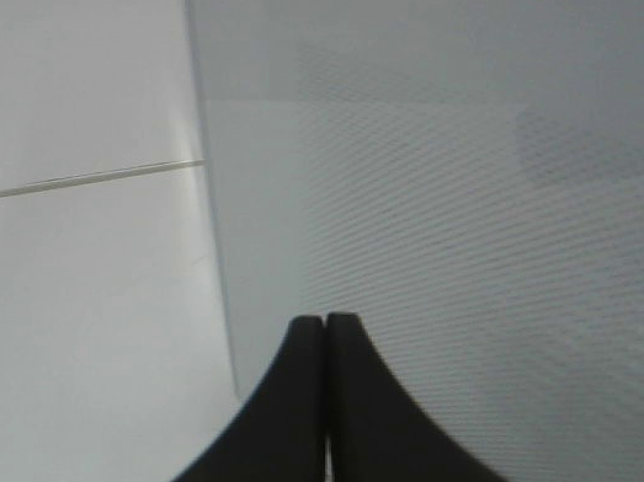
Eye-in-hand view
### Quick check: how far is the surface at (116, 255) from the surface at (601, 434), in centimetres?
33.3 centimetres

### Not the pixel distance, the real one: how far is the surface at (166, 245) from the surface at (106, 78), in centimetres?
27.9 centimetres

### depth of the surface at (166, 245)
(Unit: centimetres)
41.8 centimetres

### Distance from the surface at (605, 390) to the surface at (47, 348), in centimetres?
30.5 centimetres

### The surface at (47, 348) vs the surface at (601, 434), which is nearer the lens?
the surface at (601, 434)

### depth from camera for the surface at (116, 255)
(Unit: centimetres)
41.2 centimetres

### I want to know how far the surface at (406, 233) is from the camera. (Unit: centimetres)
16.3 centimetres

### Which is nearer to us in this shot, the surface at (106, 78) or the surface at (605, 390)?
the surface at (605, 390)

